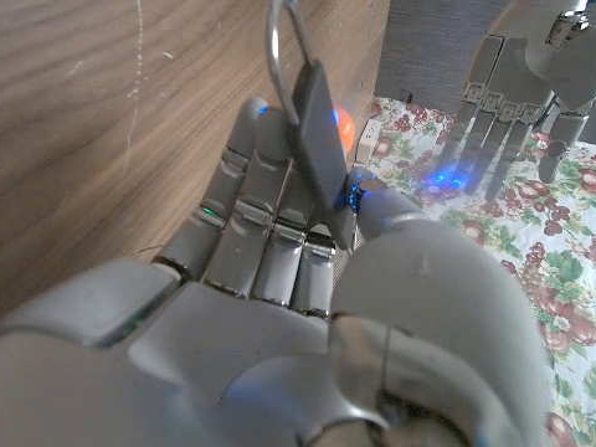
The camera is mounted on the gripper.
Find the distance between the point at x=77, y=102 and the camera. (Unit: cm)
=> 13.6
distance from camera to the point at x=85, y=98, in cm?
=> 13.9
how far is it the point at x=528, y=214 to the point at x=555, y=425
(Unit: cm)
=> 47.3
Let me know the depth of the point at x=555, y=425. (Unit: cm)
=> 48.3
